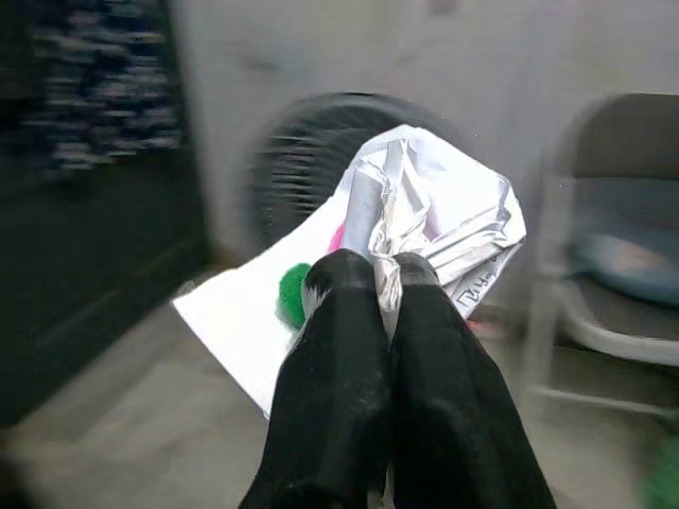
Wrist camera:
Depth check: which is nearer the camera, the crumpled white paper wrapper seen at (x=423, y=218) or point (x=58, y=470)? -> The crumpled white paper wrapper seen at (x=423, y=218).
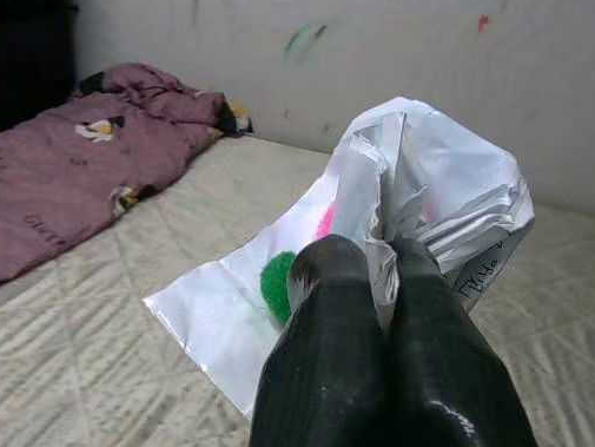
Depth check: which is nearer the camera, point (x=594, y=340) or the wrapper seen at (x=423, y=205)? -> The wrapper seen at (x=423, y=205).
